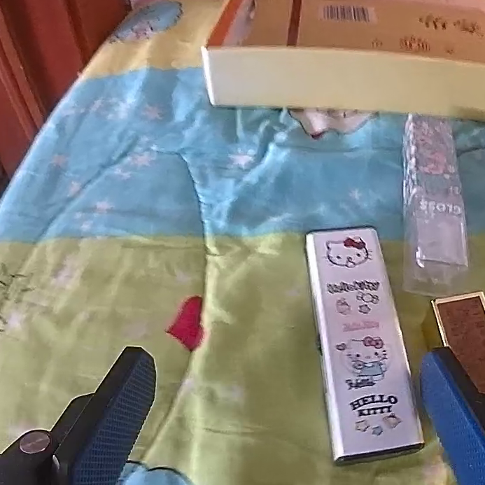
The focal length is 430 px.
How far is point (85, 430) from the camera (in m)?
0.075
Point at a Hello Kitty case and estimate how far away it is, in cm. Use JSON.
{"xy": [357, 346], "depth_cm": 12.4}
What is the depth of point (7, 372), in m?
0.124
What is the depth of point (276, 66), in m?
0.188
